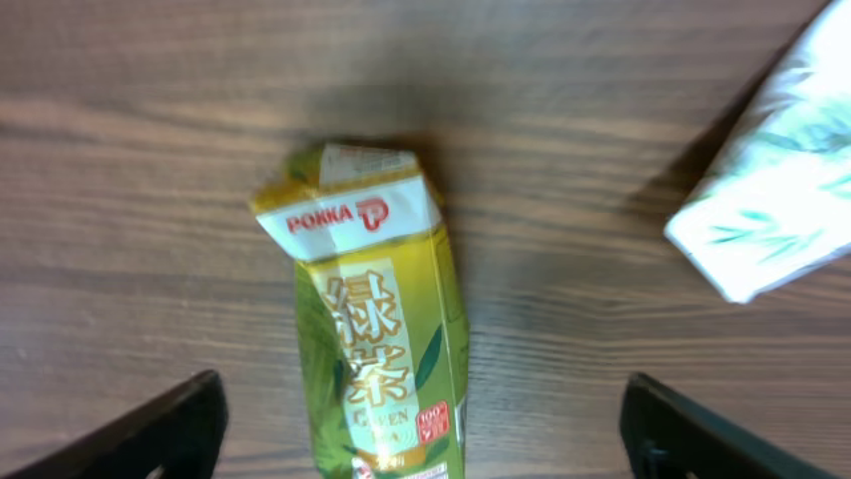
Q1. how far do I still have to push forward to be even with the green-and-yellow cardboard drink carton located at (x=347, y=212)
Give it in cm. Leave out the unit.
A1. 4.4

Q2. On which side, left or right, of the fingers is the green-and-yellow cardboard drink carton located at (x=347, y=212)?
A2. left

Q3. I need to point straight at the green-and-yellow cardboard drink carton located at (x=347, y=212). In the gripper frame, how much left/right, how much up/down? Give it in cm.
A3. left 2.1, then up 2.6

